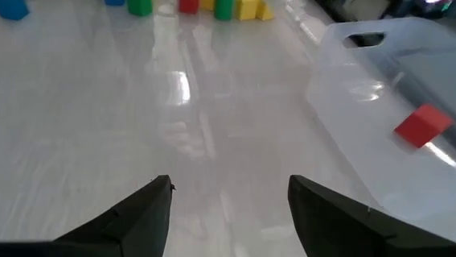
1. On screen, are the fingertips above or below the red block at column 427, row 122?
Below.
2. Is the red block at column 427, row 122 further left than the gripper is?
No.
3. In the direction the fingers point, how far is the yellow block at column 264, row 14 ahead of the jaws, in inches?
15.4 inches.
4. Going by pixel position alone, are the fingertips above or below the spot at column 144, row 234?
Above.
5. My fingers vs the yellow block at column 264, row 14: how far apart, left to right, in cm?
9.3 centimetres to the right.
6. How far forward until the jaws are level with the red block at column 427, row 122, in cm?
15.8 centimetres.
